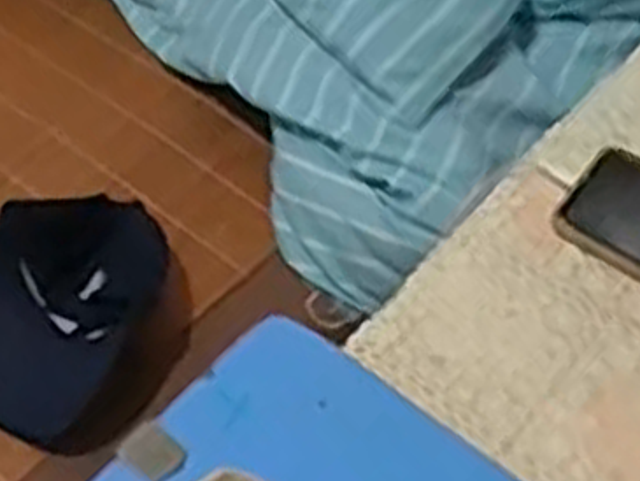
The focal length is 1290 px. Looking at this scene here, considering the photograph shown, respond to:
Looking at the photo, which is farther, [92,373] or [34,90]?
[34,90]

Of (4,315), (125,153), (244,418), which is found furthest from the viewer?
(125,153)

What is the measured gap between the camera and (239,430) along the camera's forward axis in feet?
2.121

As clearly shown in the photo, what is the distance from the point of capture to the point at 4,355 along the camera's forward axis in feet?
3.471

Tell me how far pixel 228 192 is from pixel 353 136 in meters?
0.137

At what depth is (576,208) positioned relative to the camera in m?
0.783

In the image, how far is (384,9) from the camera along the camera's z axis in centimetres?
113.0

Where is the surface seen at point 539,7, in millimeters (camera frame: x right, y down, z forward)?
(208, -221, 1239)

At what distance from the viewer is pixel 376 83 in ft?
3.717

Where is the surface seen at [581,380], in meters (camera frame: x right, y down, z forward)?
(0.141, 0.075, 0.717)

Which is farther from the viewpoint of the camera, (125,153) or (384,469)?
(125,153)

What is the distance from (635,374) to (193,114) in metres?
0.644

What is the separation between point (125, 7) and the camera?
4.379 feet

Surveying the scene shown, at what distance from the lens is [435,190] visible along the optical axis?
1.112m

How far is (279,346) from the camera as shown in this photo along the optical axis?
67.6 cm

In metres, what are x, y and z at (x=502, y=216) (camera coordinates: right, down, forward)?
(0.108, -0.014, 0.782)

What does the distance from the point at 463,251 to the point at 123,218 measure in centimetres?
40.9

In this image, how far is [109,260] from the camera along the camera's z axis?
1.082m

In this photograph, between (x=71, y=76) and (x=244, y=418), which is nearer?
(x=244, y=418)

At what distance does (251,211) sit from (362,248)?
122 mm

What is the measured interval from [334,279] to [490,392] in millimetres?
438

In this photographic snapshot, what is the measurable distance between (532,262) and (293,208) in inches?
17.01

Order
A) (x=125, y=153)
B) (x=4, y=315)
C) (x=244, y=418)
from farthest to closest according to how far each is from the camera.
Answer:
(x=125, y=153) > (x=4, y=315) > (x=244, y=418)
